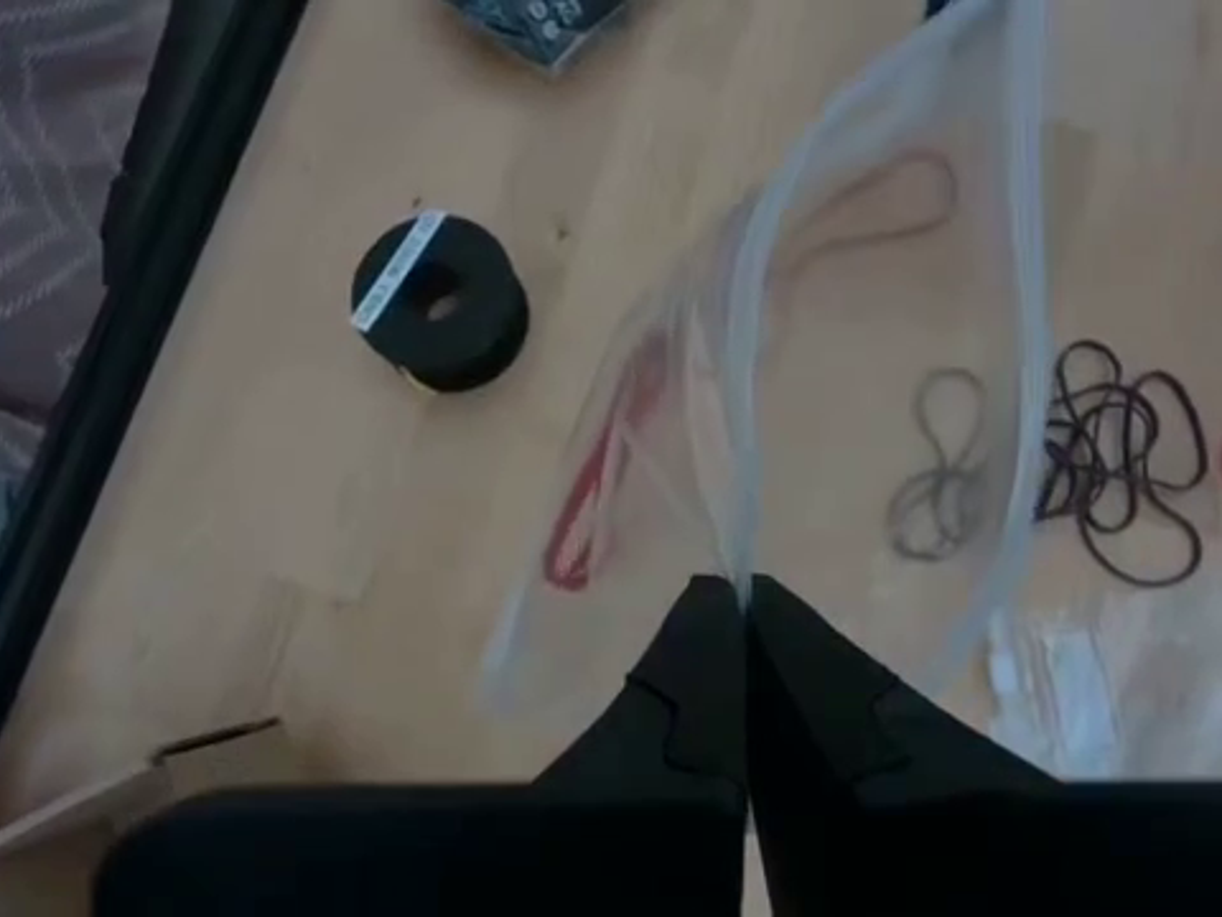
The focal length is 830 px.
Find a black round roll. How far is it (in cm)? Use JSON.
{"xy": [439, 294], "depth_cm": 34.6}
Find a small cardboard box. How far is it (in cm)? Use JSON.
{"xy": [19, 877], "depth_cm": 28.7}
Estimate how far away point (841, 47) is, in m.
0.392
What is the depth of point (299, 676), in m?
0.340
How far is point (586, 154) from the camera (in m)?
0.384
